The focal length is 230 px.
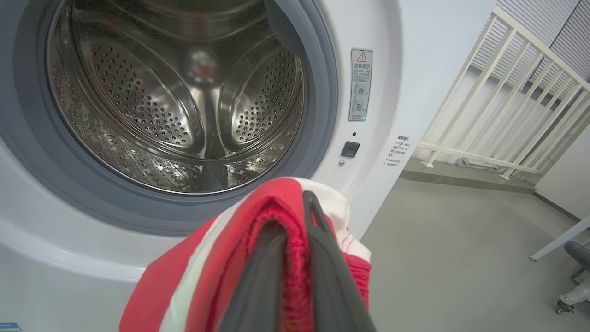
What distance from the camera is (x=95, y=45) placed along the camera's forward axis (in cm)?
44.0

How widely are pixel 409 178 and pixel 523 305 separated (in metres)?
0.91

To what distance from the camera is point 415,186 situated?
1.51 metres

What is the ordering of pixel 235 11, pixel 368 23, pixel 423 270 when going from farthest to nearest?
pixel 423 270, pixel 235 11, pixel 368 23

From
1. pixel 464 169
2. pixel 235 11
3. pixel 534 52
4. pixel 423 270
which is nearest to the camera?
pixel 235 11

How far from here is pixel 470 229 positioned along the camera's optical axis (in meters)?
1.23

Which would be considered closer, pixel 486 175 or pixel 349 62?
pixel 349 62

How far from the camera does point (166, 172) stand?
548 mm

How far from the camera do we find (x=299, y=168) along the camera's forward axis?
0.31 m

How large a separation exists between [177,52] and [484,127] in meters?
2.10

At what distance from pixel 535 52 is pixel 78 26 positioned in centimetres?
227.6

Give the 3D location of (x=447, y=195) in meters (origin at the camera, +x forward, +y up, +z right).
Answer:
(1.536, -0.113, 1.050)

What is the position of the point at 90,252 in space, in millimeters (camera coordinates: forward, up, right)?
(283, -97, -272)

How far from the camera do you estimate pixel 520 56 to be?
52.83 inches

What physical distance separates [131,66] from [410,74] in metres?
0.56

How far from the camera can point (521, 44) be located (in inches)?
51.42

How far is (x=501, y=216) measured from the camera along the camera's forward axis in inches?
58.01

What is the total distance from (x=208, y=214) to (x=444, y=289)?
2.910 feet

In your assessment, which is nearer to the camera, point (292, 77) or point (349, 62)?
point (349, 62)

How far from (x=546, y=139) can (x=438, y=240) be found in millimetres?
1879

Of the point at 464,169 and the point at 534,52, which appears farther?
the point at 464,169

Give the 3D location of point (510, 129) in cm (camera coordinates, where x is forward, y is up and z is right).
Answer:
(176.3, 40.5, 175.4)

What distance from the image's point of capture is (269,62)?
0.55m
